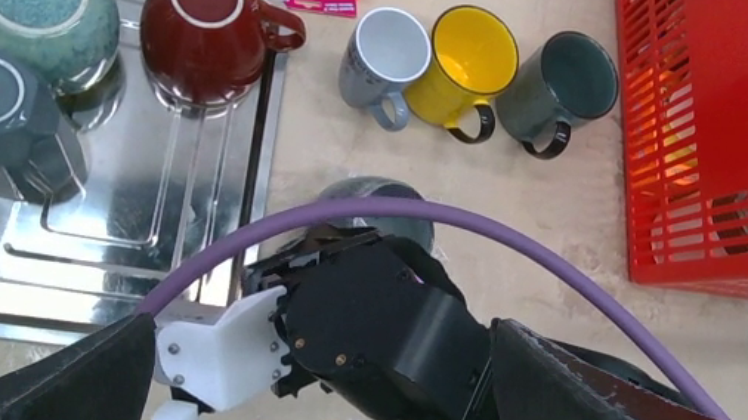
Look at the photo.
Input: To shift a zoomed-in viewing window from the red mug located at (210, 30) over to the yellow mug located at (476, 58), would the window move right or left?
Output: right
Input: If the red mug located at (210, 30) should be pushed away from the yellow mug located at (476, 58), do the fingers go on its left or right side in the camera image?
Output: right
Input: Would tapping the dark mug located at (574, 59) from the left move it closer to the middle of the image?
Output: no
